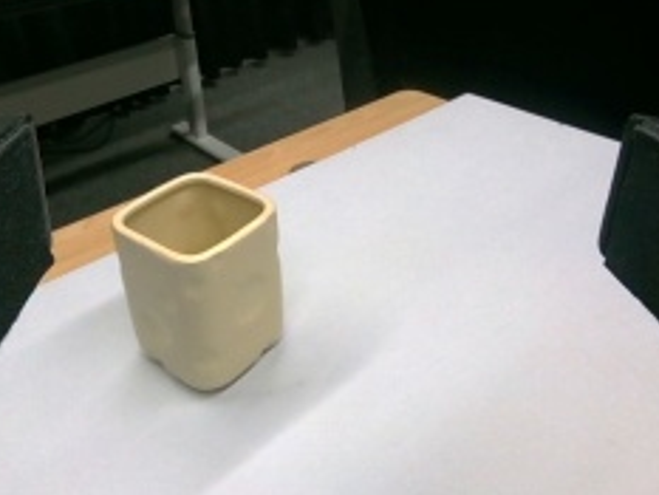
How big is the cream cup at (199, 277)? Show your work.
True size ≈ 13.8 cm
Opposite edges: (192, 173), (207, 390)
Apparent size = √((207 - 192)² + (390 - 173)²) = 218 px
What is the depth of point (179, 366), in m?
0.38
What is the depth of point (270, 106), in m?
2.40
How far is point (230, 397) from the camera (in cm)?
38.4
